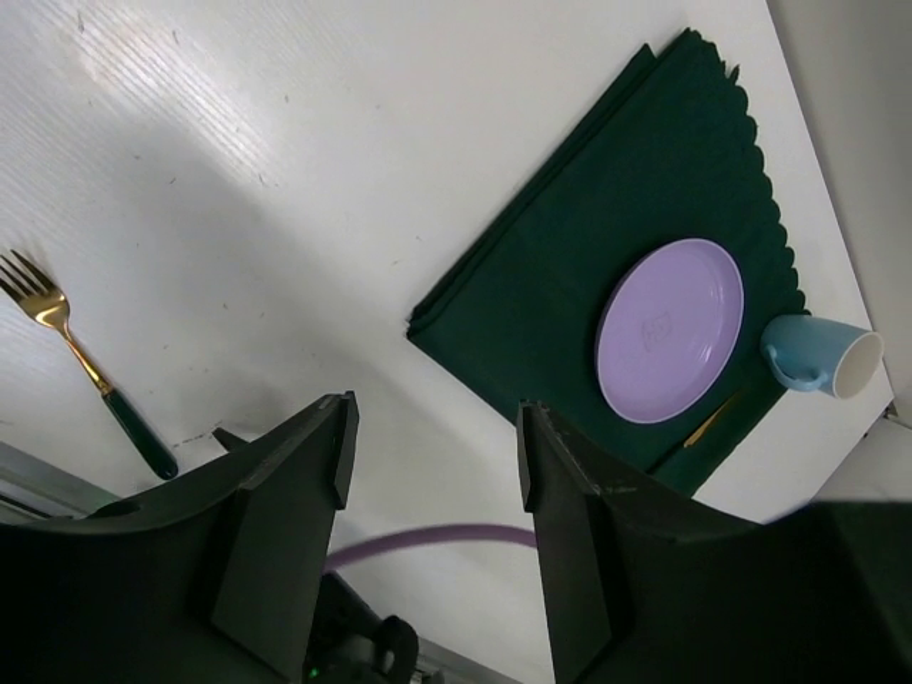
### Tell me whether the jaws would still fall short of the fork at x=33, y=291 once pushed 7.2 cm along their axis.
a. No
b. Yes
b.

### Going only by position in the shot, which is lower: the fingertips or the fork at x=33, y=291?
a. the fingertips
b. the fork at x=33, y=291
a.

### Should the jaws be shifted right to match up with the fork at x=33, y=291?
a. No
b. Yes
a.

